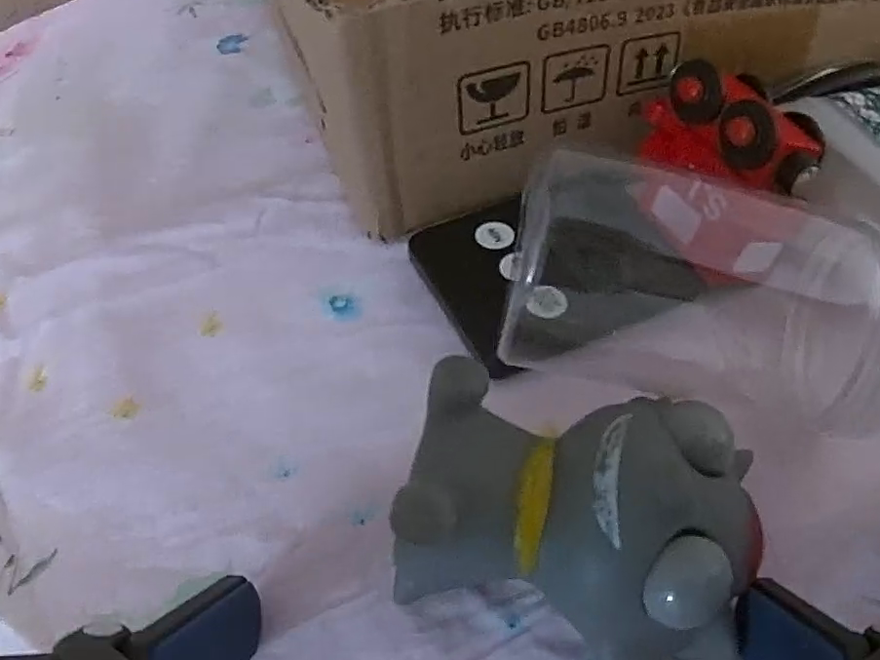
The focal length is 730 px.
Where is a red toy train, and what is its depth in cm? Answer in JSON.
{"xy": [732, 134], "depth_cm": 16.9}
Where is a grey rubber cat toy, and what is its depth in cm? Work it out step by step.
Pixel: (576, 519)
Opposite edges: (410, 468), (758, 568)
Apparent size = √((758 − 410)² + (568 − 468)²) = 362 px
Physical size ≈ 6.7 cm
Distance = focal length × physical size / apparent size = 730 × 6.7 / 362 = 13.5 cm
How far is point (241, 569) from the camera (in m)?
0.151
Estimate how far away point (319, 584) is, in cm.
15.0
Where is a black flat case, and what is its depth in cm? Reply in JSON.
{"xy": [464, 290], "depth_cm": 18.3}
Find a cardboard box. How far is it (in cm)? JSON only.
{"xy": [605, 2], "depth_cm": 16.2}
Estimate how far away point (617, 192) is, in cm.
14.3
